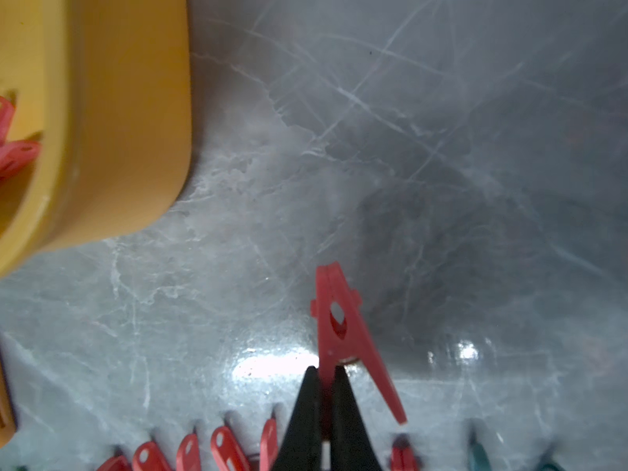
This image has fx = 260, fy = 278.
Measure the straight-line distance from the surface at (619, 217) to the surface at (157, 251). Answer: 19.6 centimetres.
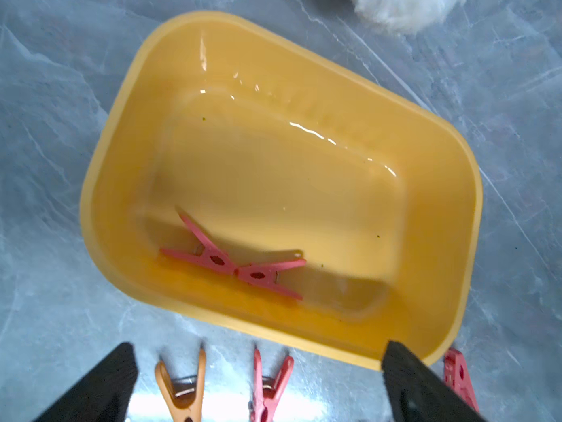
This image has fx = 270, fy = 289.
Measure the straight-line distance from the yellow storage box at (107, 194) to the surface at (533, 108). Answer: 44.0 centimetres.
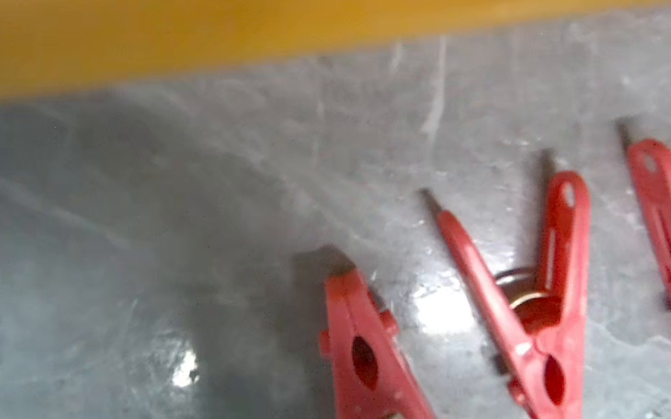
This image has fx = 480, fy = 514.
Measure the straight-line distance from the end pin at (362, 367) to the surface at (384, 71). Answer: 5.7 centimetres.
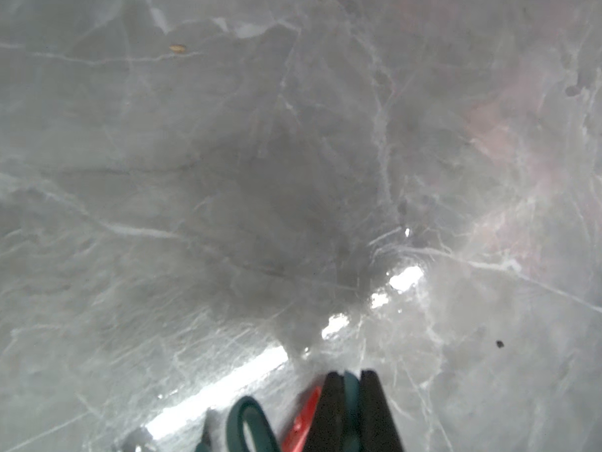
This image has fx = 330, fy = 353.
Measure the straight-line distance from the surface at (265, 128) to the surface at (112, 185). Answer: 5.4 centimetres.
